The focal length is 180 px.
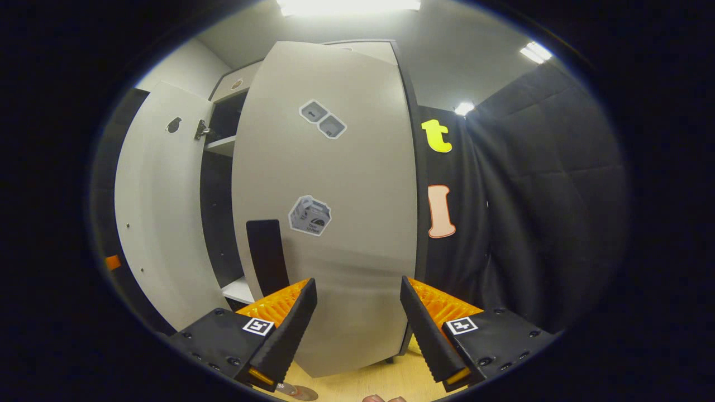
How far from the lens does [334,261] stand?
0.848ft

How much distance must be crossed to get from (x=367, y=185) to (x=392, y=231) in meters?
0.089

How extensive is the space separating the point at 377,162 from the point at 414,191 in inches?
3.10

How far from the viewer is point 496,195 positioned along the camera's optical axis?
0.773 m

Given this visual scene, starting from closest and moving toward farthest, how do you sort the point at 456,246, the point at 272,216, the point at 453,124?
the point at 272,216 < the point at 456,246 < the point at 453,124

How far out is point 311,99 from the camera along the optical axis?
245 mm

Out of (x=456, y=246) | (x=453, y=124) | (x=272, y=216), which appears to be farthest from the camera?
(x=453, y=124)

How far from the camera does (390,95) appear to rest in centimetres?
25.4

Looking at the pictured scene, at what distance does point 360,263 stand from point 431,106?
1.332m

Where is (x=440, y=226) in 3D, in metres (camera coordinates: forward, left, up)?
(0.873, -0.439, -0.128)

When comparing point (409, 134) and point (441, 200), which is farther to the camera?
point (441, 200)

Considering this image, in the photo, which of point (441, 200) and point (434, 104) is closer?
point (441, 200)

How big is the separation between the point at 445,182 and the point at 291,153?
0.908 meters

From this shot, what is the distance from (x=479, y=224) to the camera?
33.90 inches

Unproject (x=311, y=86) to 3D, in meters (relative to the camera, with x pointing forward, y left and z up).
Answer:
(0.244, 0.084, 0.241)

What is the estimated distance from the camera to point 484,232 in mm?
843

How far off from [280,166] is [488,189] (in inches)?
41.98

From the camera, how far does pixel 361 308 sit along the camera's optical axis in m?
0.270

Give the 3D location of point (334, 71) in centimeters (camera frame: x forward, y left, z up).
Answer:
(24.5, 4.5, 28.8)

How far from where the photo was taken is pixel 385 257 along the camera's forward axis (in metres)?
0.268

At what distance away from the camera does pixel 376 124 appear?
254 mm

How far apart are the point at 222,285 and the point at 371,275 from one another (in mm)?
444

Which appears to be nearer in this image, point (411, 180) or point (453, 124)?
point (411, 180)
